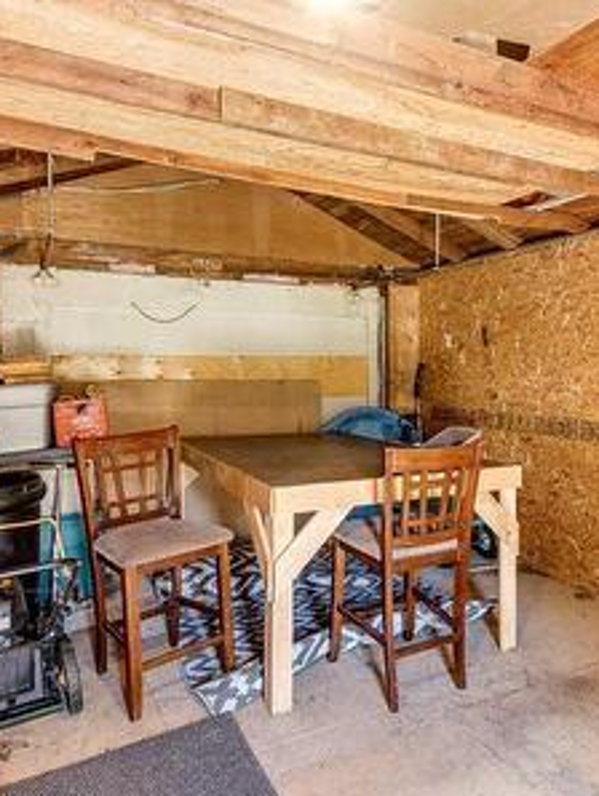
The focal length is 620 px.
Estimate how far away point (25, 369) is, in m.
3.984
